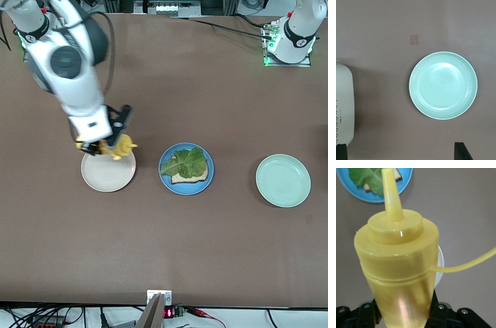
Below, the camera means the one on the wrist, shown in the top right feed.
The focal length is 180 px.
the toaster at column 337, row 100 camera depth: 405 millimeters
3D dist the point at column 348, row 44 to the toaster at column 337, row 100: 196 millimeters
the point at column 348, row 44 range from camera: 529 millimeters
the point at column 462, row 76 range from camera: 539 millimeters
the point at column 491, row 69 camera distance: 550 millimeters
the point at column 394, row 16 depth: 528 millimeters
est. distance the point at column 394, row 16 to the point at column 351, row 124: 331 millimeters
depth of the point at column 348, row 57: 532 millimeters
